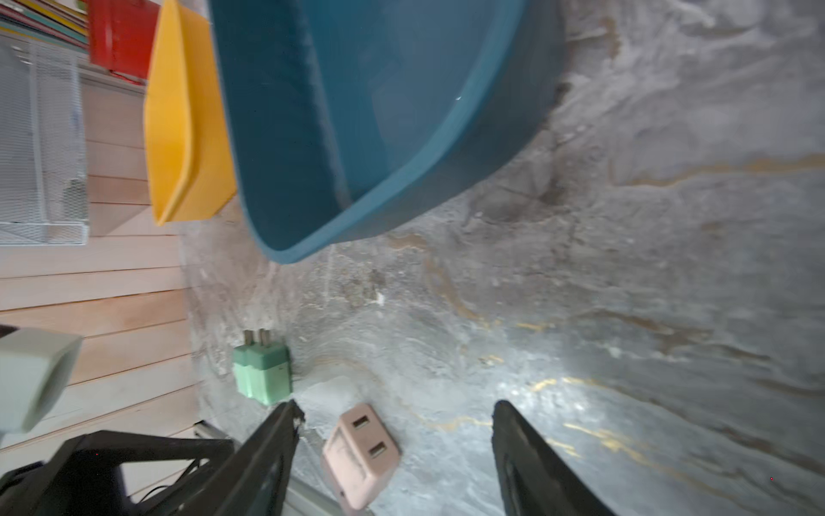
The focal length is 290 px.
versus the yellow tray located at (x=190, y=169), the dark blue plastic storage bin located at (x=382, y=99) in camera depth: closer
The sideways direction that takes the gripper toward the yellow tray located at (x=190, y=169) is left.
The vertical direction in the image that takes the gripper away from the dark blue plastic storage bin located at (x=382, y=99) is down.
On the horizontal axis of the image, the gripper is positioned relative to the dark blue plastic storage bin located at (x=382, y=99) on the right.
